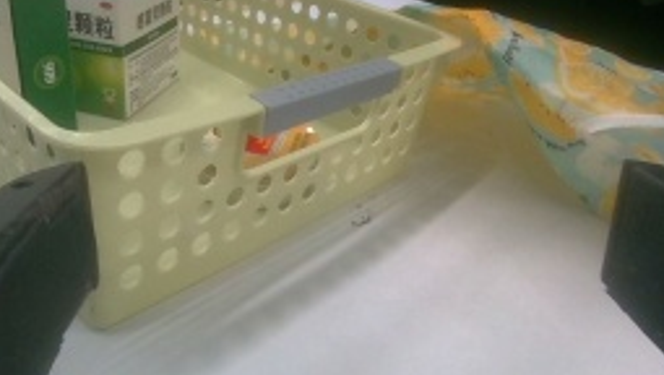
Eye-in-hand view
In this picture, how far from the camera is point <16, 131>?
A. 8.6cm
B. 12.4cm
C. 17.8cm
C

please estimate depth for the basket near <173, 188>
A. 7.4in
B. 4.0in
A

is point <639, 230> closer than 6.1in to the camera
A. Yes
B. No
A

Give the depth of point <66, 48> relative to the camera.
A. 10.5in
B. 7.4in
A

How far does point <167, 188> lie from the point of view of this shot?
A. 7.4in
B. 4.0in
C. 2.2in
A

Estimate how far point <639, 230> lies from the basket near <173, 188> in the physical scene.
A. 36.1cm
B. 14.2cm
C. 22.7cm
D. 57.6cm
B

